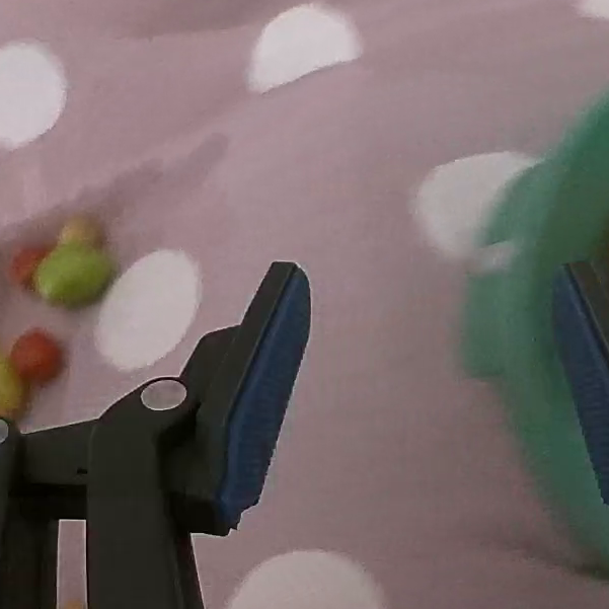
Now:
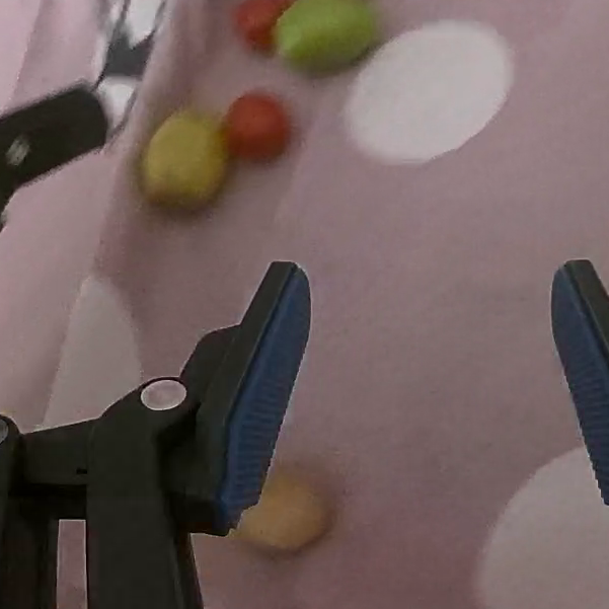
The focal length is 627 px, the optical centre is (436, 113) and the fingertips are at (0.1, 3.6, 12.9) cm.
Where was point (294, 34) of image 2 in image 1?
[51, 279]
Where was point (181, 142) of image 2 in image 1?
out of view
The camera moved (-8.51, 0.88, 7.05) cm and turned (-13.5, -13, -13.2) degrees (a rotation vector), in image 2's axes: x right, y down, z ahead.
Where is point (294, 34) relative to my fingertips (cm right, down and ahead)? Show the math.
Match in image 1: (51, 279)
Lens distortion: too large to triangulate
Depth ≈ 25.5 cm
Right of the camera ≈ -5.9 cm
Down from the camera ≈ -3.3 cm
Offset = (right, down, depth) - fingertips = (-5.9, -3.3, 25.5) - (0.1, 3.6, 12.9) = (-6.0, -6.9, 12.6) cm
Between the fingers? no
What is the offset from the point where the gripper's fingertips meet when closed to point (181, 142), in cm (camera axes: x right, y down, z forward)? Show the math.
Match in image 1: out of view, so can't triangulate
Depth ≈ 23.1 cm
Right of the camera ≈ -10.0 cm
Down from the camera ≈ 1.1 cm
Offset = (right, down, depth) - fingertips = (-10.0, 1.1, 23.1) - (0.1, 3.6, 12.9) = (-10.1, -2.5, 10.2) cm
Between the fingers? no
